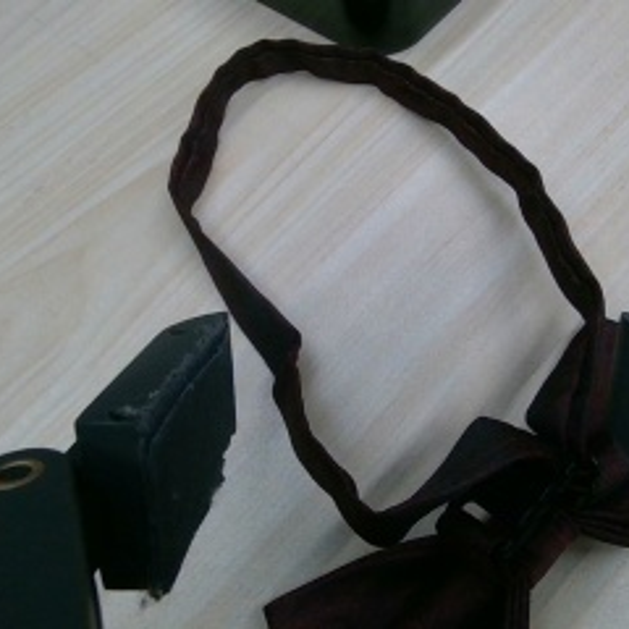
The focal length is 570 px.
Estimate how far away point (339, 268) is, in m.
0.169
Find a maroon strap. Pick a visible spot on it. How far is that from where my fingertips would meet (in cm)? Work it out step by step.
Where the fingertips would meet: pixel (420, 352), depth ≈ 11.4 cm
Maroon strap: pixel (554, 486), depth ≈ 11.1 cm
Forward = object depth - fingertip depth = 11.1 - 11.4 = -0.3 cm
Right of the fingertips ≈ 2.6 cm
Down from the fingertips ≈ 2.6 cm
Distance = √(forward² + right² + down²) = √((-0.3)² + 2.6² + 2.6²) = 3.7 cm
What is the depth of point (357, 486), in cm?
14.3
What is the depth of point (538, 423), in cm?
12.3
